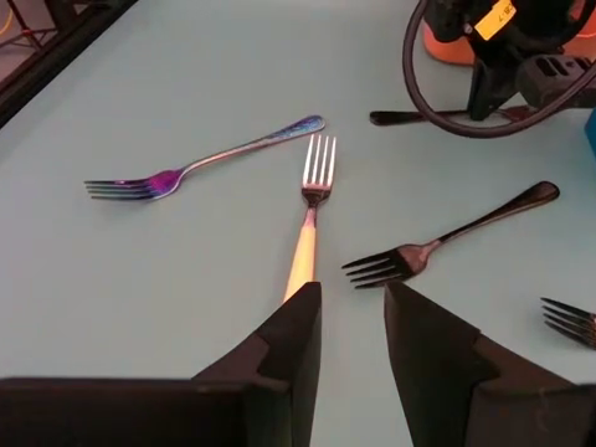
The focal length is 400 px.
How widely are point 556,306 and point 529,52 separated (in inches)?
7.02

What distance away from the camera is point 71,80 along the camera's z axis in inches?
16.03

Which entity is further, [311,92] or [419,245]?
[311,92]

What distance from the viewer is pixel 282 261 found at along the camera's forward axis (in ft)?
0.93

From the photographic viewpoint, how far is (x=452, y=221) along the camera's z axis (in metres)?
0.31

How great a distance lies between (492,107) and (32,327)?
1.280 feet

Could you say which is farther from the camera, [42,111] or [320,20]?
[320,20]

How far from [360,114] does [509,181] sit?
0.15 m

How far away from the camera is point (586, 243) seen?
294 millimetres

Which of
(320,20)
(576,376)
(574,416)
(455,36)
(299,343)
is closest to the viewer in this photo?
(574,416)

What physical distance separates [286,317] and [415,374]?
2.9cm

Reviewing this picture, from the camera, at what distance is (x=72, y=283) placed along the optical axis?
27.1 centimetres

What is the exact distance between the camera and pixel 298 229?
299 millimetres

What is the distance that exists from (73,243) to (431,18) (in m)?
0.30

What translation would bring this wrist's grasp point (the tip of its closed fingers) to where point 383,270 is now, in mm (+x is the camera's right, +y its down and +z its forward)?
(45, 12, 167)

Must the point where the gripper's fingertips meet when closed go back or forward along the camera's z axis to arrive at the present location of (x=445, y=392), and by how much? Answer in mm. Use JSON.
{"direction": "back", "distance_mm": 43}

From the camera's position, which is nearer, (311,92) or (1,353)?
(1,353)

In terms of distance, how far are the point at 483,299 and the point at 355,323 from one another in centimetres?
9.0

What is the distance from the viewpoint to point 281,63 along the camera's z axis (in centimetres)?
43.1

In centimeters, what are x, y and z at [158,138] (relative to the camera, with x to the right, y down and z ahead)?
(-12.2, -7.5, 35.7)

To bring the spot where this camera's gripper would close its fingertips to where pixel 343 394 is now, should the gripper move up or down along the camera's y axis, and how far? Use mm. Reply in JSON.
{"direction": "down", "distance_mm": 78}

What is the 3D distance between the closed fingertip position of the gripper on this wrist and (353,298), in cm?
16.1

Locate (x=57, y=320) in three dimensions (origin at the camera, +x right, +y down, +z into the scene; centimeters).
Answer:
(-15.0, 6.1, 25.5)

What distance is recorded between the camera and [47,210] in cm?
30.8

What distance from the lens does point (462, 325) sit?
0.08 metres

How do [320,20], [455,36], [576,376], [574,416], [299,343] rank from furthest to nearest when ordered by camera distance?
[320,20]
[455,36]
[576,376]
[299,343]
[574,416]

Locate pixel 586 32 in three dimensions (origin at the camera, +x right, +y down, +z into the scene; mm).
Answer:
(326, -215, 437)
